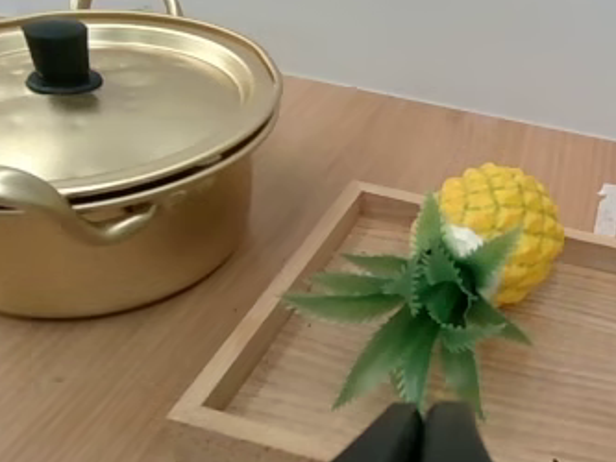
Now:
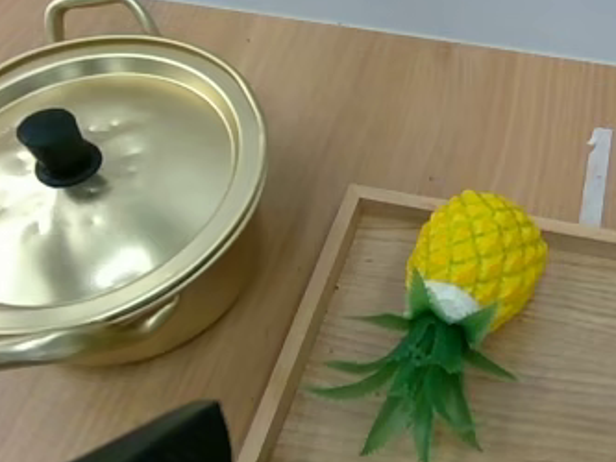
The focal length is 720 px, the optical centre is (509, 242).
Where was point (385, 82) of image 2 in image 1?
[395, 131]
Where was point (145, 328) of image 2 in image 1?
[106, 234]
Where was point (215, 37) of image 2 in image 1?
hidden
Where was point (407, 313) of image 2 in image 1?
[412, 253]
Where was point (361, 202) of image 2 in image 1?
[363, 196]
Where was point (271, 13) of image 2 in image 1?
[288, 74]
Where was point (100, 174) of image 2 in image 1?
[96, 94]
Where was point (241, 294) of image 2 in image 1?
[213, 274]
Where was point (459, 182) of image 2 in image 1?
hidden
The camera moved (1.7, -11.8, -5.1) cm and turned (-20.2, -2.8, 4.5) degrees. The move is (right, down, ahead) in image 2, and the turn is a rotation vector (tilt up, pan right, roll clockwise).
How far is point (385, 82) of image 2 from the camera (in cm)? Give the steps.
In image 1: (395, 131)
Lens distortion: small
Corrected for the turn = (395, 131) rotated by (20.2, 2.8, -4.5) degrees = (399, -145)
Shift in y = -145 - 82 = -227 px
Pixels from centre = -145 - 242 = -387 px
Depth = (focal length * move down - pixels from centre * move ahead) / shift = (720 * (-11.8) - (-387) * (-5.1)) / (-227) = (-8496 - 1973.7) / (-227) = -10469.7 / (-227) = 46.1 cm
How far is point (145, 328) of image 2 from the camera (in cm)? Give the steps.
In image 1: (106, 234)
Lens distortion: small
Corrected for the turn = (106, 234) rotated by (20.2, 2.8, -4.5) degrees = (119, 5)
Shift in y = 5 - 328 = -323 px
Pixels from centre = 5 - 242 = -237 px
Depth = (focal length * move down - pixels from centre * move ahead) / shift = (720 * (-11.8) - (-237) * (-5.1)) / (-323) = (-8496 - 1208.7) / (-323) = -9704.7 / (-323) = 30.0 cm
